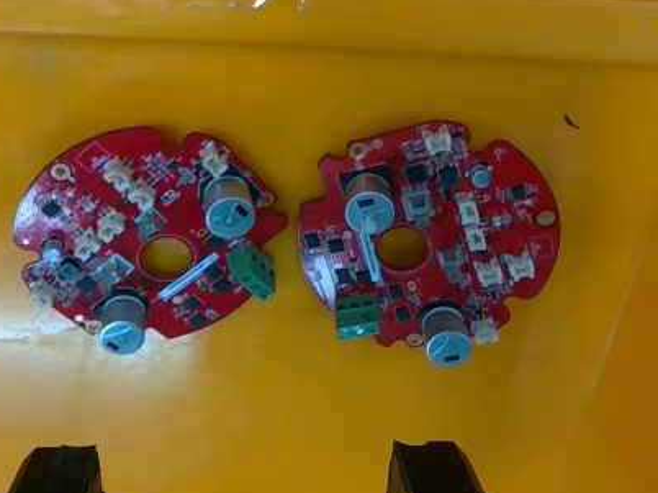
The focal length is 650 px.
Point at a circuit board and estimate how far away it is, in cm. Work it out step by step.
Pixel: (493, 226)
Edge pixels: (298, 233), (558, 233)
Size in pixels = 558 - 298 = 260 px
Real size ≈ 9.2 cm
Distance = focal length × real size / size in pixels = 650 × 9.2 / 260 = 23.0 cm
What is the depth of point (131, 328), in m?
0.229
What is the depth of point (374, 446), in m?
0.283
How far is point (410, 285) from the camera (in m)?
0.242
